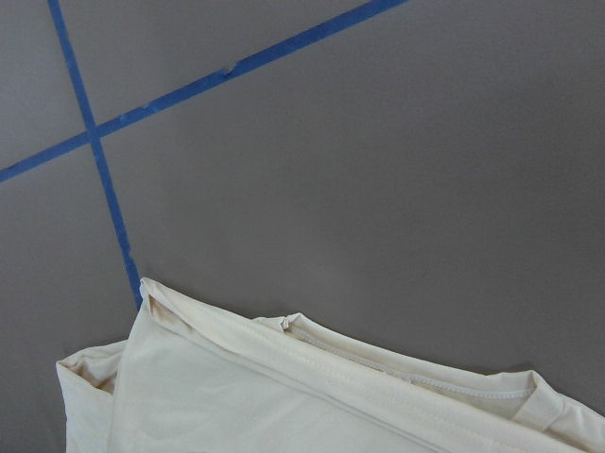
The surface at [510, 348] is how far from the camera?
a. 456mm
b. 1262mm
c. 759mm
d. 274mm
d
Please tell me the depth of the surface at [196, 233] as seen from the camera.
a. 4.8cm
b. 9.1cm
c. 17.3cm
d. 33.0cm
d
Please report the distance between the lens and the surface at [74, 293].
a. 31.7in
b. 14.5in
b
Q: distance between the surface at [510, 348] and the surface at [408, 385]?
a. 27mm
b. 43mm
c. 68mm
c
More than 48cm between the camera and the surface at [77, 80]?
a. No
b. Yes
a
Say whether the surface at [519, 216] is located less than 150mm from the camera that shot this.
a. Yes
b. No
b
